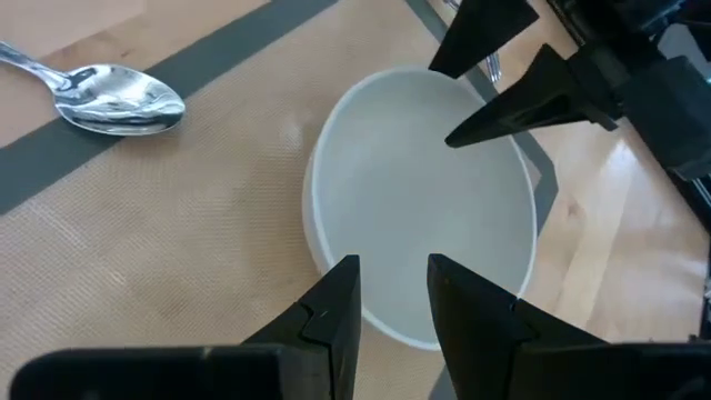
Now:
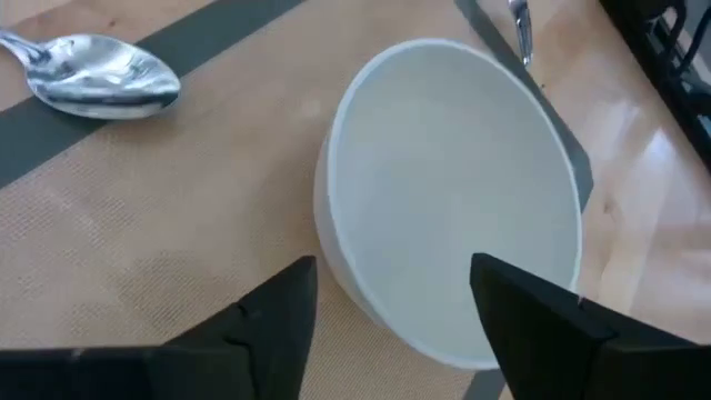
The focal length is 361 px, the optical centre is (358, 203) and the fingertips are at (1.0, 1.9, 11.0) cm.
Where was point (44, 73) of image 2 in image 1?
[70, 98]
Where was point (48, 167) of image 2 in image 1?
[73, 176]
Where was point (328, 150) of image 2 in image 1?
[313, 165]
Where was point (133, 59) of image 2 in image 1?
[148, 86]
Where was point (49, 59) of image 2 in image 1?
[74, 86]
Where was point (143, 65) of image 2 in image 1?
[156, 91]
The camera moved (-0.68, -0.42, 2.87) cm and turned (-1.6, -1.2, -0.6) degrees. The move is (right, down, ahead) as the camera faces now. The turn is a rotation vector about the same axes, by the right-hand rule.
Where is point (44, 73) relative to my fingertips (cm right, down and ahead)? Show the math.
Match in image 1: (70, 98)
Lens distortion: small
Without the rotation = (70, 98) rotated by (1.6, 1.2, 0.6) degrees = (81, 86)
Disparity in x = 81 - 44 = 37 px
Pixels from centre = 81 - 358 = -277 px
Depth = (focal length × move right - pixels from centre × move ahead) / disparity = (361 × (-0.68) - (-277) × 2.87) / 37 = (-245.48 - (-794.99)) / 37 = 549.51 / 37 = 14.9 cm
Right of the camera = (x - centre x) × depth / focal length = (44 - 358) × 14.9 / 361 = -13.0 cm
Down from the camera = (y - centre y) × depth / focal length = (73 - 203) × 14.9 / 361 = -5.4 cm
Offset = (right, down, depth) - fingertips = (-13.0, -5.4, 14.9) - (1.0, 1.9, 11.0) = (-14.0, -7.3, 3.9) cm
Is that point where the fingertips would close? no
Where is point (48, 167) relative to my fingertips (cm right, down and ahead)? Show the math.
Match in image 1: (73, 176)
Lens distortion: small
Without the rotation = (73, 176) rotated by (1.6, 1.2, 0.6) degrees = (85, 163)
Disparity in x = 85 - 48 = 37 px
Pixels from centre = 85 - 358 = -273 px
Depth = (focal length × move right - pixels from centre × move ahead) / disparity = (361 × (-0.68) - (-273) × 2.87) / 37 = (-245.48 - (-783.51)) / 37 = 538.03 / 37 = 14.5 cm
Right of the camera ≈ -12.6 cm
Down from the camera ≈ -1.5 cm
Offset = (right, down, depth) - fingertips = (-12.6, -1.5, 14.5) - (1.0, 1.9, 11.0) = (-13.6, -3.4, 3.5) cm
Is that point where the fingertips would close? no
